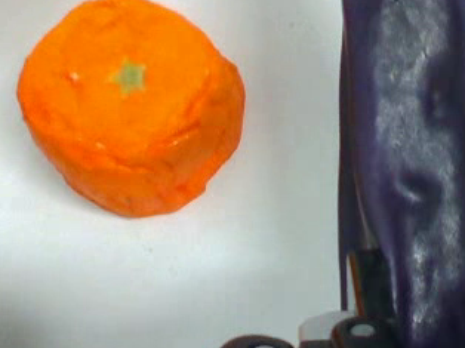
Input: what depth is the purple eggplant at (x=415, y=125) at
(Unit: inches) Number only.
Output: 7.7
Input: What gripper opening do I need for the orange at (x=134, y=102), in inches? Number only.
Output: 2.5
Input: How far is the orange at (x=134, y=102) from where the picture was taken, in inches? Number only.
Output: 9.3
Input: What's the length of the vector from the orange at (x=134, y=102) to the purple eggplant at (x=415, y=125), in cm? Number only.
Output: 8.0
